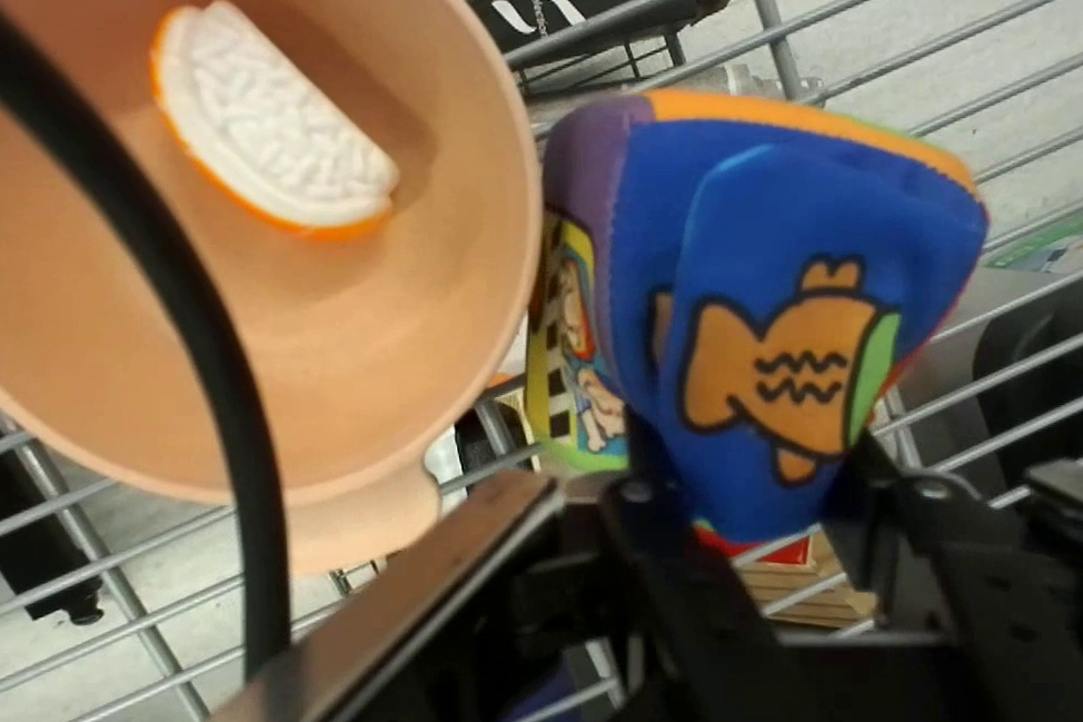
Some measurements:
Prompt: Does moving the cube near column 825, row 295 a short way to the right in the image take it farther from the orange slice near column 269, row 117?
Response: yes

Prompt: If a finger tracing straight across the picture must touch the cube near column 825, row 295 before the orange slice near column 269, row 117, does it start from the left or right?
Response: right

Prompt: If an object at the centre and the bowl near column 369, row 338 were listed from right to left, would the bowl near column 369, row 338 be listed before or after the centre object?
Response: after

